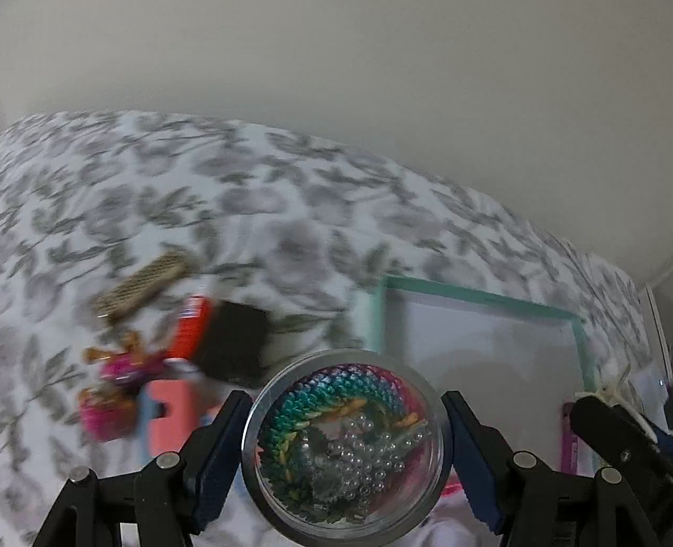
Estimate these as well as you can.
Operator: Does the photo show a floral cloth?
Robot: yes
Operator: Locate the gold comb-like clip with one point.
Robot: (141,284)
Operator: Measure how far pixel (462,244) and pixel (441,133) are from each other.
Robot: 152 mm
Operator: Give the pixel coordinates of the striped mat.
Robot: striped mat not visible
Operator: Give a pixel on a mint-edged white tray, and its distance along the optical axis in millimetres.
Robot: (480,298), 267 mm
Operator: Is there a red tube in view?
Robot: yes
